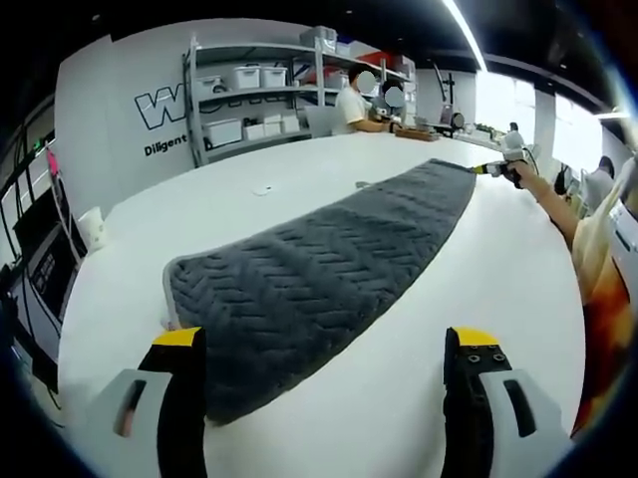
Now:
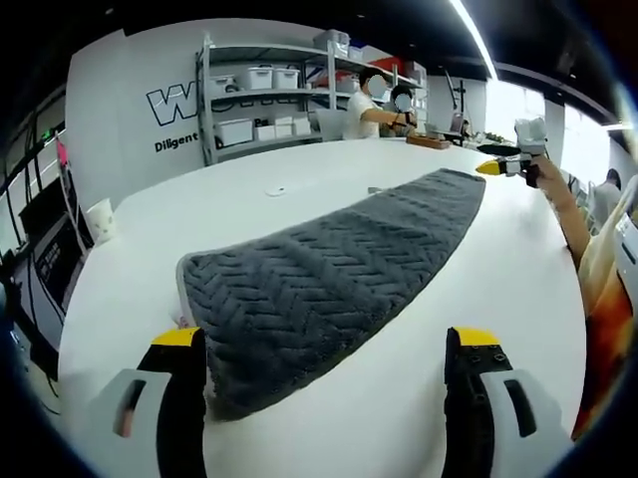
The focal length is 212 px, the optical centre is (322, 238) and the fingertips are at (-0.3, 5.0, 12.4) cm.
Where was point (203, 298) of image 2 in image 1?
[190, 302]
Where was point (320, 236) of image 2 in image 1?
[306, 234]
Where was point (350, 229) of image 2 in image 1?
[337, 225]
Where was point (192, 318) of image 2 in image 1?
[179, 323]
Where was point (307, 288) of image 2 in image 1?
[292, 287]
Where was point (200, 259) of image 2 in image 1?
[186, 263]
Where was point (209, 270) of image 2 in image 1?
[196, 273]
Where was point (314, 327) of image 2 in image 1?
[299, 327]
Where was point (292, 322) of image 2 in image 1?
[277, 323]
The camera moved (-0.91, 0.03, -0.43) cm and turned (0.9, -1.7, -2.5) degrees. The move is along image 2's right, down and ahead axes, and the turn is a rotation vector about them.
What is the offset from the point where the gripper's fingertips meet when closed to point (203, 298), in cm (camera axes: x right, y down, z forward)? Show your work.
In image 1: (190, 302)
Lens distortion: too large to triangulate
Depth ≈ 16.2 cm
Right of the camera ≈ -10.6 cm
Down from the camera ≈ 5.3 cm
Offset = (right, down, depth) − fingertips = (-10.6, 5.3, 16.2) − (-0.3, 5.0, 12.4) = (-10.3, 0.3, 3.8) cm
Would closing now pinch that exact spot? no
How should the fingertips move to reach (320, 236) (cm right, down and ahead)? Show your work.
In image 1: (306, 234)
Lens distortion: small
With the camera's turn undone = (306, 234) rotated by (-0.9, 1.7, 2.5) degrees = (312, 237)
Shift in x = 312 − 320 = -8 px, too small to triangulate
Depth ≈ 25.5 cm
Right of the camera = (x − centre x) × depth ÷ focal length = (320 − 322) × 25.5 ÷ 212 = -0.2 cm
Down from the camera = (y − centre y) × depth ÷ focal length = (236 − 238) × 25.5 ÷ 212 = -0.2 cm
Offset = (right, down, depth) − fingertips = (-0.2, -0.2, 25.5) − (-0.3, 5.0, 12.4) = (0.1, -5.2, 13.1) cm
Would closing now pinch that exact spot? no
